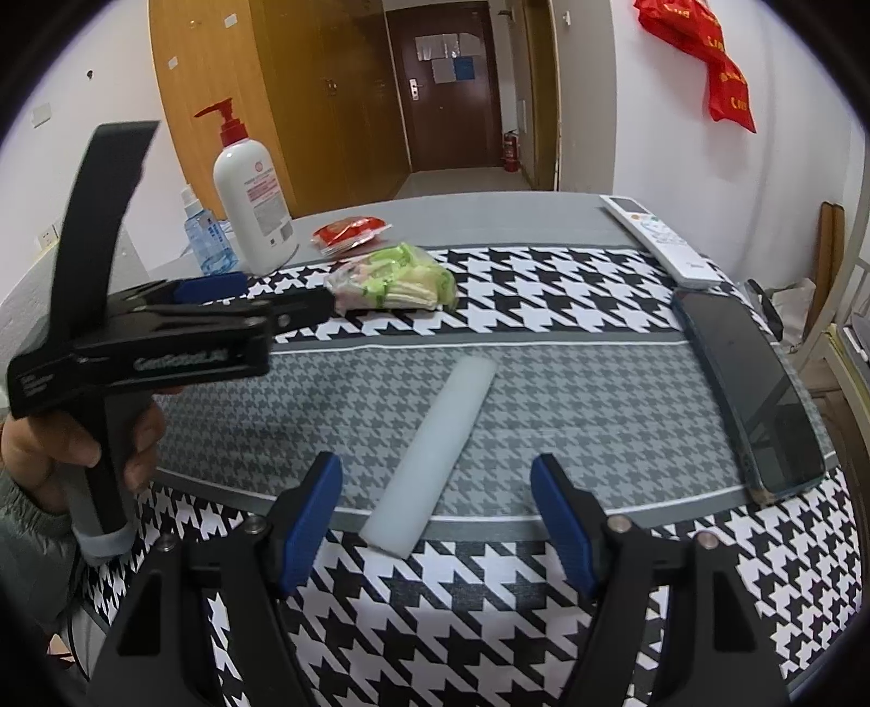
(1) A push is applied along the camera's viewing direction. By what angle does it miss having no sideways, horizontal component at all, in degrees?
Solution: 46
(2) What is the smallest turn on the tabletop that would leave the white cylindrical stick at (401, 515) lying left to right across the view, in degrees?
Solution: 65
